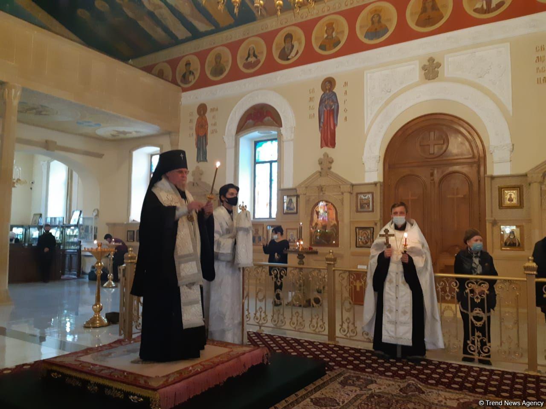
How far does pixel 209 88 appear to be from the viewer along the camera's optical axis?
492 inches

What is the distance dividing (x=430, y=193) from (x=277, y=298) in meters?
3.92

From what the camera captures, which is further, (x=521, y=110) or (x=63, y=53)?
(x=63, y=53)

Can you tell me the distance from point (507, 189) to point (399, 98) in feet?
9.62

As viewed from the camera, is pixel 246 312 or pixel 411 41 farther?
pixel 411 41

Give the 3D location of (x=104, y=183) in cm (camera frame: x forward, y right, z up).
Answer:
(1496, -576, 72)

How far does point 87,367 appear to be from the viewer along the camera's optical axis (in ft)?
11.8

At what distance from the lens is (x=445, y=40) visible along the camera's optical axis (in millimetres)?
9172

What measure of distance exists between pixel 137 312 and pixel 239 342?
1.86 metres

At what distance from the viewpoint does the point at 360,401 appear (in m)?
3.70

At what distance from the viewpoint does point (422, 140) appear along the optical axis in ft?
30.9

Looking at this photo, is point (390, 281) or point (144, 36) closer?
point (390, 281)

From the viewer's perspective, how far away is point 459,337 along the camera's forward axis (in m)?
6.49

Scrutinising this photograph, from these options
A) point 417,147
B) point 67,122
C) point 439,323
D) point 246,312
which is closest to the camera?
point 439,323

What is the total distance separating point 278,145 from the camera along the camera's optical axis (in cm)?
1119

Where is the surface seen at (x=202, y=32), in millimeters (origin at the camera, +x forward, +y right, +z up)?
(12594, -2018, 4962)

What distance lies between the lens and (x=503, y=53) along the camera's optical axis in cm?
862

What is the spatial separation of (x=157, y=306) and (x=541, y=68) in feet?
27.3

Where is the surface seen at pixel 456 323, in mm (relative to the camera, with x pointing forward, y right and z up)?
(5008, 2100, -1363)

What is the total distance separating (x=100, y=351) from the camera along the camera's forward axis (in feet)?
13.5

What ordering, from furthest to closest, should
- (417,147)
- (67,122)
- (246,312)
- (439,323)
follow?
(67,122), (417,147), (246,312), (439,323)

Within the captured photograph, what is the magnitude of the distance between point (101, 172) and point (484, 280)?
42.5 ft

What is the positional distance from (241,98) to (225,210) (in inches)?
287
